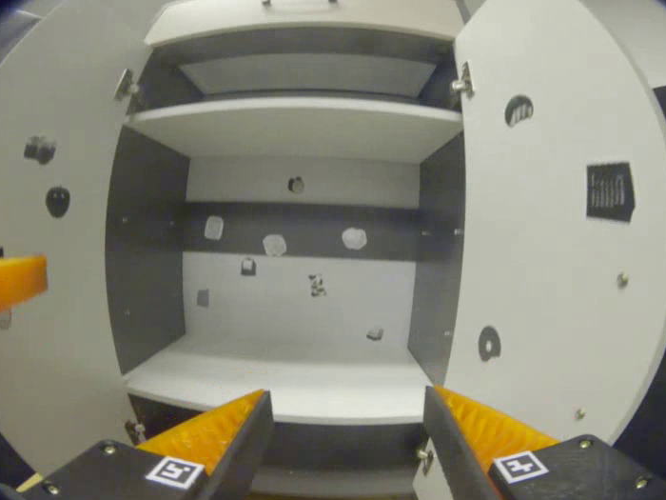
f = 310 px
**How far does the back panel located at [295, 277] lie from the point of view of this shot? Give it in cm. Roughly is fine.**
62 cm

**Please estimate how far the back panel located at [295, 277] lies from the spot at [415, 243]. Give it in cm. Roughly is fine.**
26 cm

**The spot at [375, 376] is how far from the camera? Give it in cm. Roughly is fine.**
47 cm

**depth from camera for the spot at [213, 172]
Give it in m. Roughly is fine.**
0.62 m

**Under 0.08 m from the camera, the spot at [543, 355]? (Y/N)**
N

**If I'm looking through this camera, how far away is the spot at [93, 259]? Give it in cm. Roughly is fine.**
31 cm

